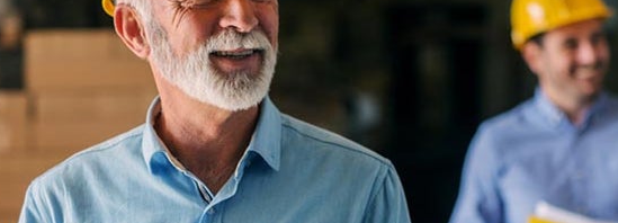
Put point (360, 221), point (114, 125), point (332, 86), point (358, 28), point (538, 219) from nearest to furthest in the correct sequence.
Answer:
1. point (360, 221)
2. point (538, 219)
3. point (114, 125)
4. point (332, 86)
5. point (358, 28)

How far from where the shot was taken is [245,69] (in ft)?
6.29

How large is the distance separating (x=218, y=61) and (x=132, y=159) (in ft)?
0.72

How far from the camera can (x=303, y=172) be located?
6.34 ft

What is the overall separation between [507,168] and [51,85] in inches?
96.2

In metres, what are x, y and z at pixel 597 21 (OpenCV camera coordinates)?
(0.90, -0.28, 3.89)

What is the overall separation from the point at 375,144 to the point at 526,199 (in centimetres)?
817

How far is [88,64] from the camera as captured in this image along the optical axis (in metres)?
5.40

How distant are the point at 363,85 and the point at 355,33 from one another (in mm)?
522

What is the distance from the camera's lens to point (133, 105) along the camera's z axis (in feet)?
17.6

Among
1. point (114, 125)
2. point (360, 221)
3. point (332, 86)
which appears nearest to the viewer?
point (360, 221)

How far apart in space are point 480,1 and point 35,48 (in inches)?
308

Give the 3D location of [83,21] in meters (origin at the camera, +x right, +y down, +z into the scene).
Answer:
(-1.18, -0.47, 6.68)

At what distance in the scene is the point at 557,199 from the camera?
365 cm

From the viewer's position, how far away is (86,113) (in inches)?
213

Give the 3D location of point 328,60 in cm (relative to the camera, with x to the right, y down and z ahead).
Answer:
(18, -49, 1191)

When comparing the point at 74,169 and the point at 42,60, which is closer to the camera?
the point at 74,169

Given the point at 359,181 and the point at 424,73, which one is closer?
the point at 359,181

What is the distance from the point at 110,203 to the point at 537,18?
7.59 ft

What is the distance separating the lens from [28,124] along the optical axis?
5.48 m

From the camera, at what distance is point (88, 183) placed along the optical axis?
1960 mm

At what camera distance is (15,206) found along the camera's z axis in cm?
547
